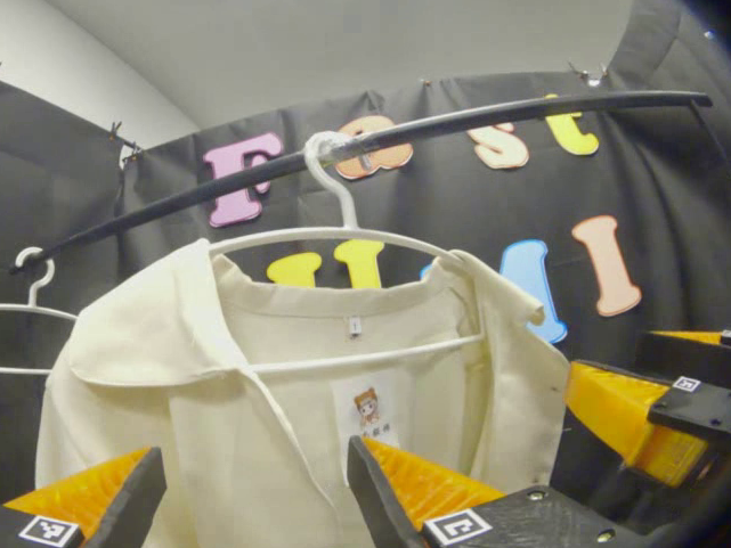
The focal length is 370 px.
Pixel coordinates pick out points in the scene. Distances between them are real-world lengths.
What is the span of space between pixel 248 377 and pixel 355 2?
112.11 inches

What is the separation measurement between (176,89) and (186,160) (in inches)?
88.85

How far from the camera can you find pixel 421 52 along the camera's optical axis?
2412 mm

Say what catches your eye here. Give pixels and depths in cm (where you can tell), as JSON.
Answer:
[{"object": "black rail", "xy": [388, 141], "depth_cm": 29.1}, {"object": "cream shirt", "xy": [218, 443], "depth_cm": 16.2}, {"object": "white hanger", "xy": [350, 214]}]

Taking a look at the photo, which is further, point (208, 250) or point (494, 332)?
point (494, 332)

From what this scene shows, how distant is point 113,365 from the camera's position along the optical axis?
0.144 m

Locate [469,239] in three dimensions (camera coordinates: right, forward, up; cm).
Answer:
(25.9, 87.0, 9.1)

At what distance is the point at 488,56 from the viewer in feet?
7.740

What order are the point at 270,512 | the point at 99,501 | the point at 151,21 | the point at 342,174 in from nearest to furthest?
the point at 99,501
the point at 270,512
the point at 342,174
the point at 151,21

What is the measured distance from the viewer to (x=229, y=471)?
0.158 meters

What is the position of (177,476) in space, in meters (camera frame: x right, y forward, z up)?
(-0.093, 0.153, -0.131)

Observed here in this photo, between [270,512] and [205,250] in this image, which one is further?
[205,250]

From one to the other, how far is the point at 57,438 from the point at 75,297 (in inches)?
37.02

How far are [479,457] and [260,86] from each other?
3.369 meters

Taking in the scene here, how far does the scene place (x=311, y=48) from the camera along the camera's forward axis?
2.377 m

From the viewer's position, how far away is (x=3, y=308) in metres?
0.297

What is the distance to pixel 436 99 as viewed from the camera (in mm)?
968

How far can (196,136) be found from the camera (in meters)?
1.241
